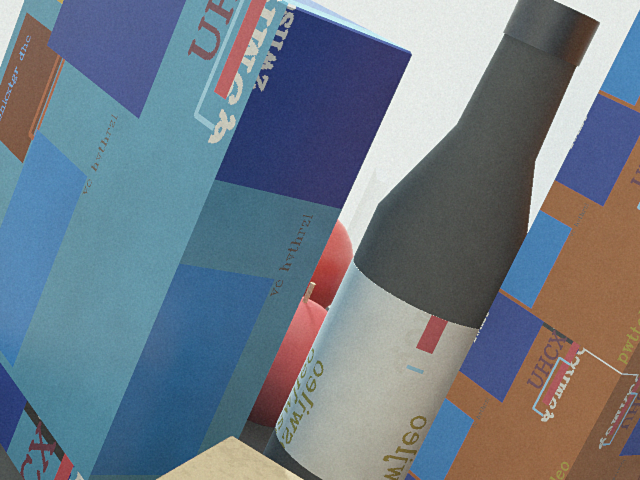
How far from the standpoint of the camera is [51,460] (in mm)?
392

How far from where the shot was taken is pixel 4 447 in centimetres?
41.7

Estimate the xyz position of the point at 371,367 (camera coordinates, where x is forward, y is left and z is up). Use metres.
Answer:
(0.403, -0.019, -0.046)

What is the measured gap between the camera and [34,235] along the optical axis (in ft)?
1.392

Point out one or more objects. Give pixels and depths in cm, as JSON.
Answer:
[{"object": "bottle", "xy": [431, 266], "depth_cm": 39.2}]

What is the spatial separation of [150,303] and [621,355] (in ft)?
0.505

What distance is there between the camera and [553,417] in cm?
37.6

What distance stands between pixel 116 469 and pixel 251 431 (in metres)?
0.150

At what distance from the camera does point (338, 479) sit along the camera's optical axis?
0.412m

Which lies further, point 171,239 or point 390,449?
point 390,449

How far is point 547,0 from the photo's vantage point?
385 mm

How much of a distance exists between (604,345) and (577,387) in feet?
0.056

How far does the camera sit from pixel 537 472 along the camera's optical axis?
377 mm

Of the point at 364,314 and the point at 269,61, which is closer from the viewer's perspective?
the point at 269,61

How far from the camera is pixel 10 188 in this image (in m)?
0.444

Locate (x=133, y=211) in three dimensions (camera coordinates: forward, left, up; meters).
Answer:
(0.378, 0.063, 0.010)

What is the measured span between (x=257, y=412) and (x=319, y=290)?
0.537 ft

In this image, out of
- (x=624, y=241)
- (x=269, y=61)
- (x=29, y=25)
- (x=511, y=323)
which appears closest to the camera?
(x=269, y=61)
